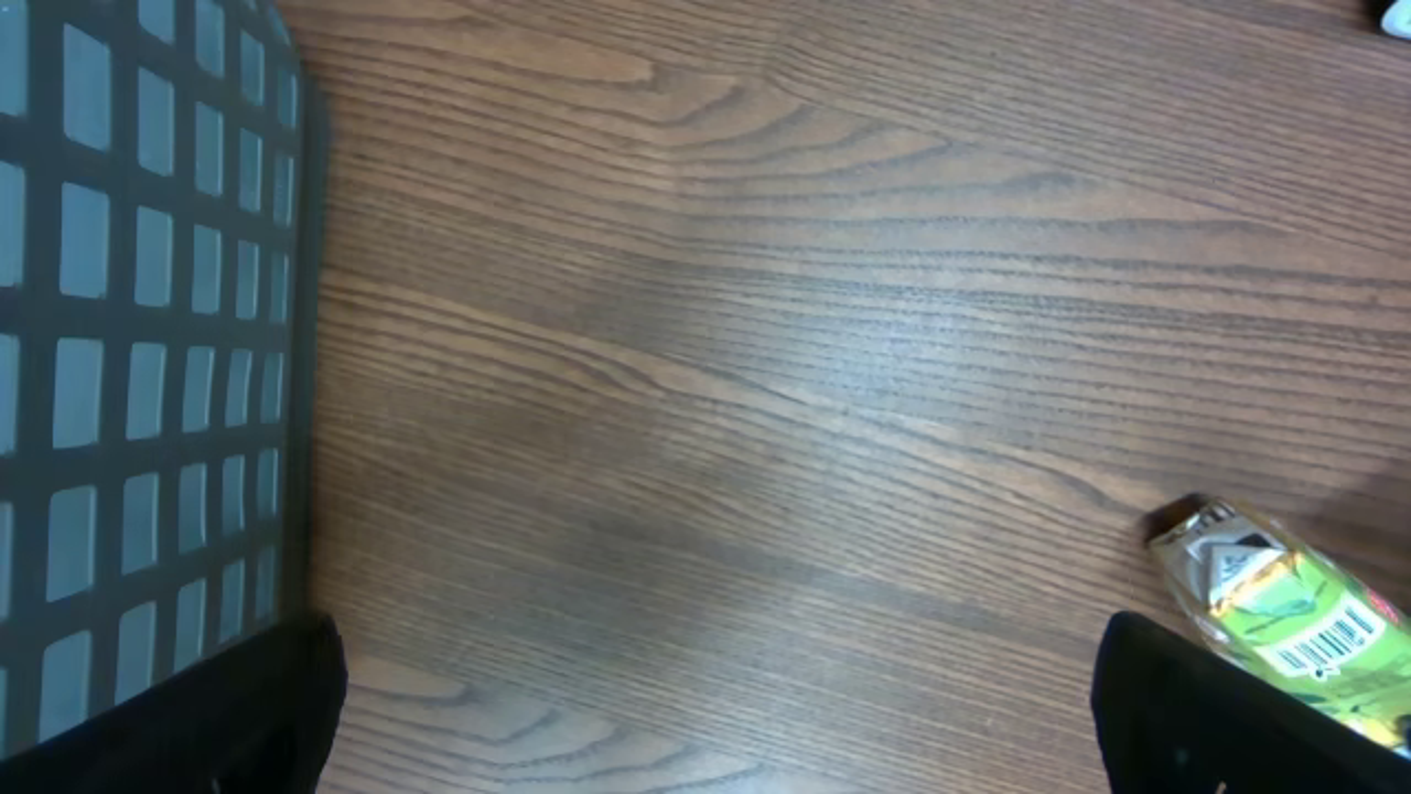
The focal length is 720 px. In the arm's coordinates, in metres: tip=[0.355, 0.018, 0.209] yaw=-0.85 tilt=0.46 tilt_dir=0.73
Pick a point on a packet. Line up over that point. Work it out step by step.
Packet: at (1290, 618)
Going straight down, the gripper lands at: (708, 477)
Offset right in the image ≈ 0.213 m
Offset up in the image ≈ -0.045 m
Image right, in the arm's axes = (cos(yaw), sin(yaw)) = (cos(-0.85), sin(-0.85)) = (0.660, -0.751)
Image up, in the arm's axes = (-sin(yaw), cos(yaw)) = (0.751, 0.660)
Move = offset right · image right + offset up · image up = 0.213 · (0.660, -0.751) + (-0.045) · (0.751, 0.660) = (0.107, -0.190) m
Goal = tip + move = (0.355, 0.018) + (0.107, -0.190) = (0.462, -0.172) m
Distance to move = √(0.107² + (-0.190)²) = 0.218 m
Already lined up (within 0.02 m)? 0.218 ≥ 0.02, so no
